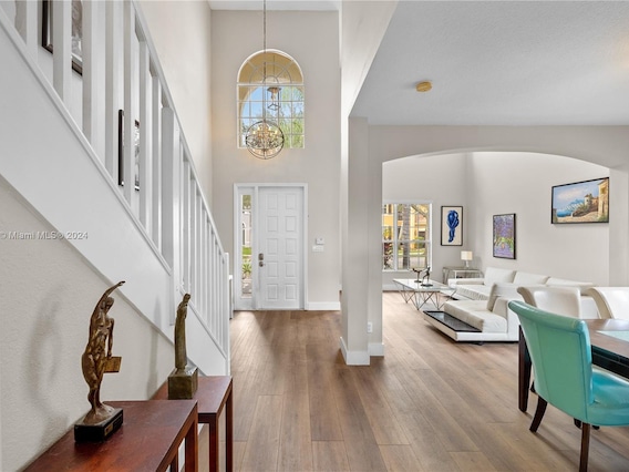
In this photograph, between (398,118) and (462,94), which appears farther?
(398,118)

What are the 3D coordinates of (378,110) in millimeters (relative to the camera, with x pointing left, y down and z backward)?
(-645, -1285, -3611)

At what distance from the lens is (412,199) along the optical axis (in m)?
9.24

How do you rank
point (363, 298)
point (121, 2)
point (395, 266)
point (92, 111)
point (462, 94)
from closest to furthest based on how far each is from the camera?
point (92, 111), point (121, 2), point (462, 94), point (363, 298), point (395, 266)

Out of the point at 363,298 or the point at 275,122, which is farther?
the point at 275,122

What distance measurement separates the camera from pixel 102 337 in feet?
3.19

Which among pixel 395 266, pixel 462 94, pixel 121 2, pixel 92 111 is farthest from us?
pixel 395 266

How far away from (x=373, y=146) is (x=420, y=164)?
5550 millimetres

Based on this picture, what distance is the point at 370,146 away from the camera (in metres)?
4.09

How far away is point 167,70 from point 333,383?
403cm

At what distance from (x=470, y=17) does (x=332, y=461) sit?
2.73 metres

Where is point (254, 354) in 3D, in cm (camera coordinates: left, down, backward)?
(71, 138, -407)

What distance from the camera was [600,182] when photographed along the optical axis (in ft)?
16.7

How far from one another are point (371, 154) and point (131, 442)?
3.67 metres

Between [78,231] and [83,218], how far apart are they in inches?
1.7

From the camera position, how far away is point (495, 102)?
342cm

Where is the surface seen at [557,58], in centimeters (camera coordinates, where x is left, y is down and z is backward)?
(-171, -126, -255)

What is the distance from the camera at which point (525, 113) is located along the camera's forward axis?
373 centimetres

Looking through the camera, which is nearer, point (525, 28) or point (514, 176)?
point (525, 28)

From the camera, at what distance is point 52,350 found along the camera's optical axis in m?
0.94

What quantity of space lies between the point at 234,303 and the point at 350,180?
361 cm

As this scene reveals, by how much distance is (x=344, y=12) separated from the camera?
4069 millimetres

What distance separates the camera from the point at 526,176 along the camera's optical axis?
6850 mm
